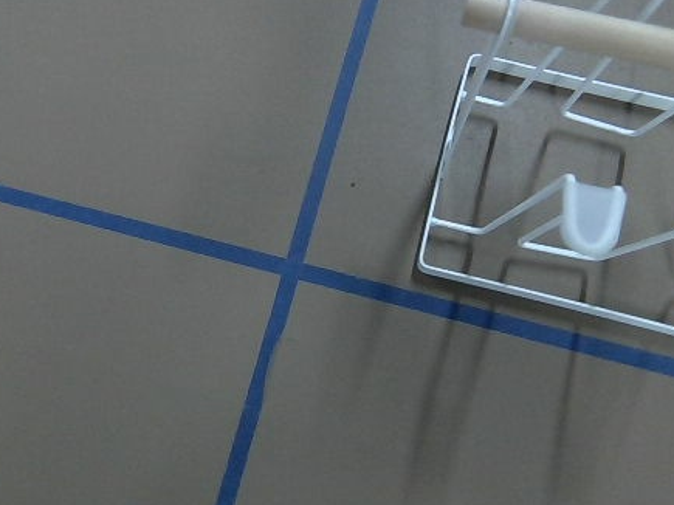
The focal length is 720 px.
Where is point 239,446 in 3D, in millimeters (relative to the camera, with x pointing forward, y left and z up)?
(387, 52, -104)

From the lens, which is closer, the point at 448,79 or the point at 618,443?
the point at 618,443

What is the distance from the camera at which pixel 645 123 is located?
1.364 feet

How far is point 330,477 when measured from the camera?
1.256 ft

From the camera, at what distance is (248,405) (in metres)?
0.391

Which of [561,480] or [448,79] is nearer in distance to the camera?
[561,480]

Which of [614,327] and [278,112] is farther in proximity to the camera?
[278,112]

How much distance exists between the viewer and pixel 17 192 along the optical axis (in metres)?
0.418

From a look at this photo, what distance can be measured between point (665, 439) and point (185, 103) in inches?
12.74

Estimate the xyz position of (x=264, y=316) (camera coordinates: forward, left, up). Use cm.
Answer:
(40.0, 4.1, -3.6)

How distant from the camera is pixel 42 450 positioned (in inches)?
15.30

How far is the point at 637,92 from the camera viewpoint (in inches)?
16.04

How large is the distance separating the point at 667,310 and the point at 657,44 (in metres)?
0.197

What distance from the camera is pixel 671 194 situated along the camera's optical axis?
16.03 inches

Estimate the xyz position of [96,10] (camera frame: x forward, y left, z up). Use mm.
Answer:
(442, 153, 154)

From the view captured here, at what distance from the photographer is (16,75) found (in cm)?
43.4

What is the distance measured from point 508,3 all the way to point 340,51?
19.9cm

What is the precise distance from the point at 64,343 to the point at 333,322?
0.152m

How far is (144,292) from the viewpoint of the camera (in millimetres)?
405

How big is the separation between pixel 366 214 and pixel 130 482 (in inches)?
7.63

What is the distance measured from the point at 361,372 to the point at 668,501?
16.6 cm
